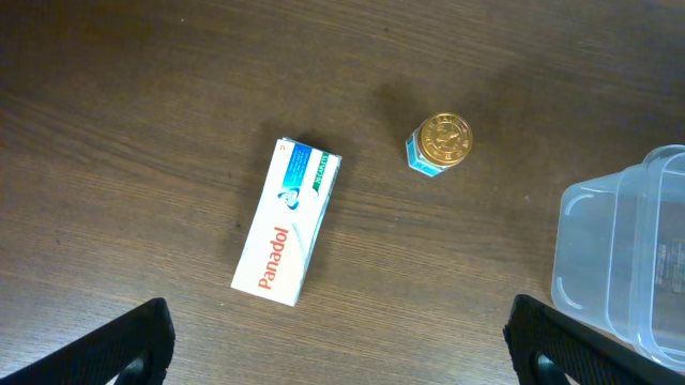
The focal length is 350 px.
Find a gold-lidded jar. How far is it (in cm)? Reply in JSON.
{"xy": [441, 140], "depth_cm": 25.5}
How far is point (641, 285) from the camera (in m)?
0.19
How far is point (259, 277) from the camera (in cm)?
26.0
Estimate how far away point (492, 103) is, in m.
0.31
